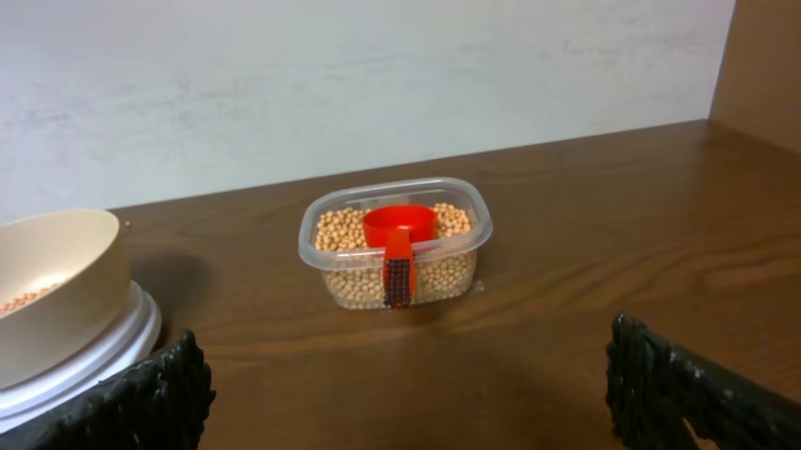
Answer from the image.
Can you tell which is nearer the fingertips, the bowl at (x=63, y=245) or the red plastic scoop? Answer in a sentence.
Looking at the bowl at (x=63, y=245) and the red plastic scoop, the one closer to the robot's fingers is the red plastic scoop.
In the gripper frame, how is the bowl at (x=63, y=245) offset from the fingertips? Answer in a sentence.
The gripper should go 30.2 cm to the left, 9.8 cm down and 24.7 cm forward.
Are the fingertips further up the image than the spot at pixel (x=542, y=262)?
No.
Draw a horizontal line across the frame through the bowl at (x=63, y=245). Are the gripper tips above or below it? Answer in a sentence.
The gripper tips appear below the bowl at (x=63, y=245) in the frame.
